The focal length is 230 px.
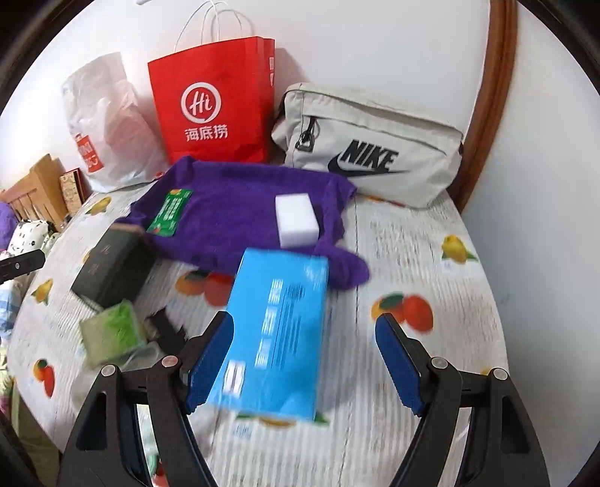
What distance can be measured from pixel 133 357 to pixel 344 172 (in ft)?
1.297

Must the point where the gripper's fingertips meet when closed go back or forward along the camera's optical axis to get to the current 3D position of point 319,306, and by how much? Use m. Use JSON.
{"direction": "forward", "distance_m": 0.067}

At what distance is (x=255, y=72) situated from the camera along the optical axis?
291mm

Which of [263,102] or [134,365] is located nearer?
[134,365]

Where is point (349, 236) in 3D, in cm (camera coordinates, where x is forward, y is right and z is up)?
(33.0, 6.5, 2.6)

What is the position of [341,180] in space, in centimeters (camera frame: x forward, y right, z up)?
(36.1, 5.9, 12.2)

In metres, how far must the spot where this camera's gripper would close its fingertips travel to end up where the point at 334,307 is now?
0.135

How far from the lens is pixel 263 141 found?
1.319ft

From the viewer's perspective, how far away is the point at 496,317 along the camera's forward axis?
0.804 ft

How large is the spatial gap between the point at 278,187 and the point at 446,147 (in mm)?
316

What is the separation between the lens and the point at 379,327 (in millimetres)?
109

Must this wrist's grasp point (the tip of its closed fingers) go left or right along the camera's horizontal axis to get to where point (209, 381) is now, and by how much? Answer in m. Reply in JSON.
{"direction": "left", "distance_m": 0.039}

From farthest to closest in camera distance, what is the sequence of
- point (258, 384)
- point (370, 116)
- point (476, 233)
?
point (476, 233) → point (370, 116) → point (258, 384)

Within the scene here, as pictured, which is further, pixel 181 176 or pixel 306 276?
pixel 181 176

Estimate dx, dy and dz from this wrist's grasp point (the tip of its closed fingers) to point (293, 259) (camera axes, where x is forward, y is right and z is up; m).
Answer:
(0.096, -0.013, 0.032)

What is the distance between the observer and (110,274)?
197 millimetres

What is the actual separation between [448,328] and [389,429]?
14.5cm

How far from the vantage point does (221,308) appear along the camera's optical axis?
0.825 feet

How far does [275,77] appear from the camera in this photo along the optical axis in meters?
0.384

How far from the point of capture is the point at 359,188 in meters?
0.384

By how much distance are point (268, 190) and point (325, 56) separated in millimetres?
318

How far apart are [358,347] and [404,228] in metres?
0.215

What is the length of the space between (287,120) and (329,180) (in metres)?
0.139

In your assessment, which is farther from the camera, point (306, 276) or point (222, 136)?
point (222, 136)

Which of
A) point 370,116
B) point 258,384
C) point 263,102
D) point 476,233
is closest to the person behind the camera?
point 258,384

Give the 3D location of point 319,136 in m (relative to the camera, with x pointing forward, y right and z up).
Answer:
(0.348, 0.024, 0.197)

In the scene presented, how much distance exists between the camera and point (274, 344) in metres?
0.170
